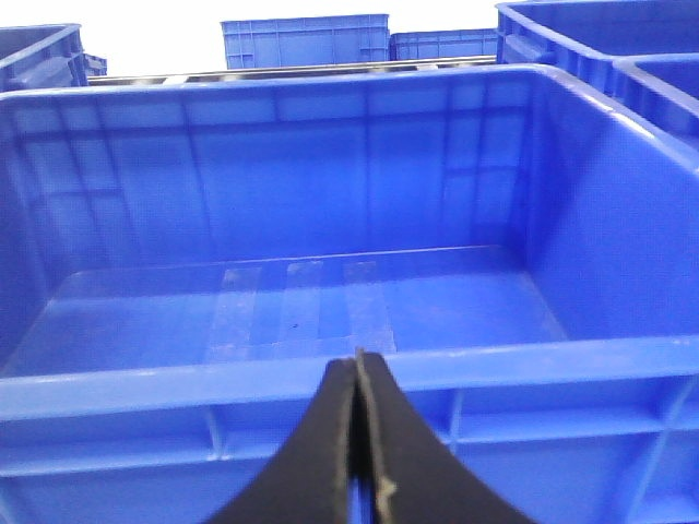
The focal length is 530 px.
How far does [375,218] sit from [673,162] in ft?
0.80

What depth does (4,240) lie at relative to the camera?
385mm

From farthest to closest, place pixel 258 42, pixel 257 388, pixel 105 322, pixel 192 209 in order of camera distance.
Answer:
pixel 258 42 → pixel 192 209 → pixel 105 322 → pixel 257 388

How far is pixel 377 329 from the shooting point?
0.40m

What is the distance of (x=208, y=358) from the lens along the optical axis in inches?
14.82

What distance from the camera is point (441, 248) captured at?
47.8 cm

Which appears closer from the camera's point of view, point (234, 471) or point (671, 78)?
point (234, 471)

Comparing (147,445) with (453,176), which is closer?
(147,445)

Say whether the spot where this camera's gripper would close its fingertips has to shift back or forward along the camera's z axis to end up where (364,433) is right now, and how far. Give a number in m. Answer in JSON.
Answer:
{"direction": "back", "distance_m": 0.025}

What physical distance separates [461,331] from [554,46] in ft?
0.95

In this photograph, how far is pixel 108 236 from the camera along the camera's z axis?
0.45 m

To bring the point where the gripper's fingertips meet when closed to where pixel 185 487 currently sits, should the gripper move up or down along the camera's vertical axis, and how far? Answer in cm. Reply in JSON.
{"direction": "down", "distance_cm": 4.3}

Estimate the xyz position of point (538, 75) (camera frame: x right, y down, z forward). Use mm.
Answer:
(136, -128, 395)

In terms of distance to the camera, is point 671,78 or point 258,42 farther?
point 258,42

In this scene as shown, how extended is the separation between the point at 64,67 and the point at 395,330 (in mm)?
492

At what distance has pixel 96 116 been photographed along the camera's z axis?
1.313ft

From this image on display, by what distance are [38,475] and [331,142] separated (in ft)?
1.02

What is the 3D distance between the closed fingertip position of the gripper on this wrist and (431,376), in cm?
3.2

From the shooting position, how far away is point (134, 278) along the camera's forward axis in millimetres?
458

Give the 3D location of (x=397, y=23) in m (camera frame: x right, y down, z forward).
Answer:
(0.118, -0.622, 1.471)

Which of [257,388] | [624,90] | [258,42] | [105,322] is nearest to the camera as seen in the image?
[257,388]

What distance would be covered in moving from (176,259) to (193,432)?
1.108ft

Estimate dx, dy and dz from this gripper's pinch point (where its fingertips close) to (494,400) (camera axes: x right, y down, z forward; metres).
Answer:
(0.039, 0.010, 0.033)

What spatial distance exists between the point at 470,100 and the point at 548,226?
0.367ft

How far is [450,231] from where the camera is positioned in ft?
1.54

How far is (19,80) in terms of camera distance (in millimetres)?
503

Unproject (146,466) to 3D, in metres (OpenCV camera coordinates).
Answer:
(-0.062, 0.065, 0.162)
